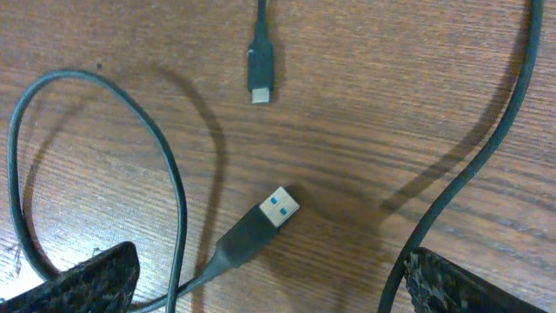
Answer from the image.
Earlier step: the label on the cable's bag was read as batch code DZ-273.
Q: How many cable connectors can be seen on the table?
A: Two cable connectors can be seen.
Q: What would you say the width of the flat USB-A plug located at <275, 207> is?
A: 1.5 cm
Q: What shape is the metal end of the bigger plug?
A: Flat and rectangular
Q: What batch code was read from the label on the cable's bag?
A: DZ-273
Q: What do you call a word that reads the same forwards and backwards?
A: A word that reads the same both ways is called a palindrome.
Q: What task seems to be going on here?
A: The gripper seems to be handling a dark cable on a wooden table.
